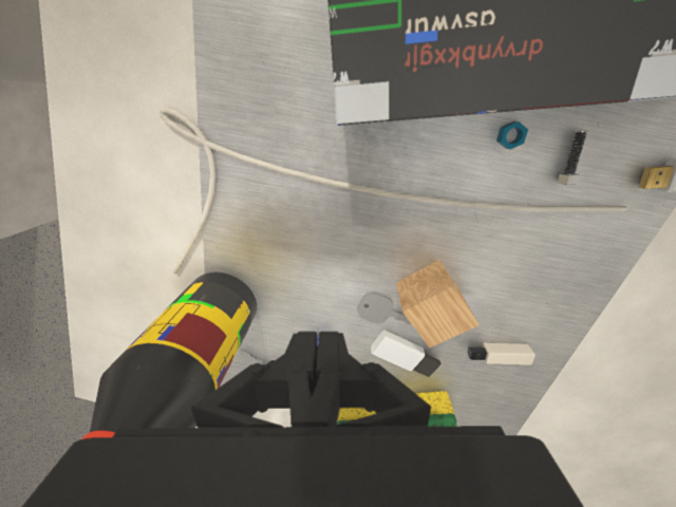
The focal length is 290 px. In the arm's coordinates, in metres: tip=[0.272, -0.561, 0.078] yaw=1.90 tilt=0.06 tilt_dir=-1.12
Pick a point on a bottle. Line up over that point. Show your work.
Bottle: at (175, 358)
Spot straight below the gripper: (333, 261)
Error right in the picture ≈ -0.075 m
Error up in the picture ≈ -0.016 m
Picture right, in the arm's axes = (cos(yaw), sin(yaw)) = (cos(1.90), sin(1.90)) = (-0.323, 0.946)
Picture up, in the arm's axes = (-sin(yaw), cos(yaw)) = (-0.946, -0.323)
Move = error right × picture right + error up × picture up = -0.075 × (-0.323, 0.946) + (-0.016) × (-0.946, -0.323) = (0.039, -0.066) m
Goal = tip + move = (0.272, -0.561) + (0.039, -0.066) = (0.311, -0.627) m
Distance to move = √(0.039² + (-0.066)²) = 0.077 m
Lined up before moving (within 0.02 m)? 0.077 ≥ 0.02, so no
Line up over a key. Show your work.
Key: at (378, 308)
Spot straight below the gripper: (333, 261)
Error right in the picture ≈ 0.035 m
Error up in the picture ≈ -0.038 m
Picture right, in the arm's axes = (cos(yaw), sin(yaw)) = (cos(1.90), sin(1.90)) = (-0.323, 0.946)
Picture up, in the arm's axes = (-sin(yaw), cos(yaw)) = (-0.946, -0.323)
Move = error right × picture right + error up × picture up = 0.035 × (-0.323, 0.946) + (-0.038) × (-0.946, -0.323) = (0.025, 0.045) m
Goal = tip + move = (0.272, -0.561) + (0.025, 0.045) = (0.297, -0.516) m
Distance to move = √(0.025² + 0.045²) = 0.051 m
Lined up before moving (within 0.02 m)? 0.051 ≥ 0.02, so no
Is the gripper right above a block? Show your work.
Block: at (434, 304)
Spot straight below the gripper: (333, 261)
Error right in the picture ≈ 0.066 m
Error up in the picture ≈ -0.011 m
Picture right, in the arm's axes = (cos(yaw), sin(yaw)) = (cos(1.90), sin(1.90)) = (-0.323, 0.946)
Picture up, in the arm's axes = (-sin(yaw), cos(yaw)) = (-0.946, -0.323)
Move = error right × picture right + error up × picture up = 0.066 × (-0.323, 0.946) + (-0.011) × (-0.946, -0.323) = (-0.011, 0.066) m
Goal = tip + move = (0.272, -0.561) + (-0.011, 0.066) = (0.261, -0.495) m
Distance to move = √((-0.011)² + 0.066²) = 0.067 m
Lined up (within 0.02 m)? 0.067 ≥ 0.02, so no
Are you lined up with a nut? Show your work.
Nut: at (518, 139)
Spot straight below the gripper: (333, 261)
Error right in the picture ≈ 0.108 m
Error up in the picture ≈ 0.082 m
Picture right, in the arm's axes = (cos(yaw), sin(yaw)) = (cos(1.90), sin(1.90)) = (-0.323, 0.946)
Picture up, in the arm's axes = (-sin(yaw), cos(yaw)) = (-0.946, -0.323)
Move = error right × picture right + error up × picture up = 0.108 × (-0.323, 0.946) + 0.082 × (-0.946, -0.323) = (-0.112, 0.076) m
Goal = tip + move = (0.272, -0.561) + (-0.112, 0.076) = (0.160, -0.485) m
Distance to move = √((-0.112)² + 0.076²) = 0.135 m
Lined up (within 0.02 m)? 0.135 ≥ 0.02, so no
